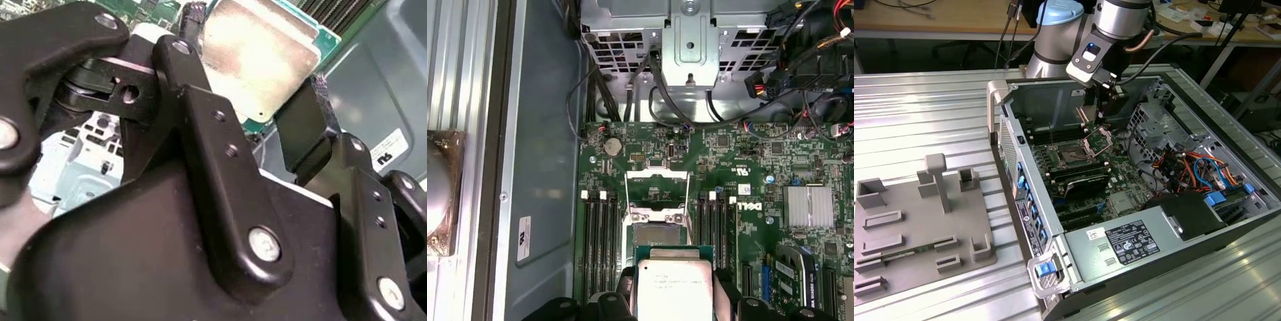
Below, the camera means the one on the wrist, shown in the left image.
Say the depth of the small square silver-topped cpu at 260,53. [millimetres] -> Approx. 141 millimetres
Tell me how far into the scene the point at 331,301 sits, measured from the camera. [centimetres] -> Approx. 7.7 centimetres
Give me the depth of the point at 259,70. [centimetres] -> Approx. 14.6 centimetres
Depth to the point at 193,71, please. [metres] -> Approx. 0.108 metres
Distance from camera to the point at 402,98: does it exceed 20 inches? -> No
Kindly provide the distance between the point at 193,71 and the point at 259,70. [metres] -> Approx. 0.045 metres
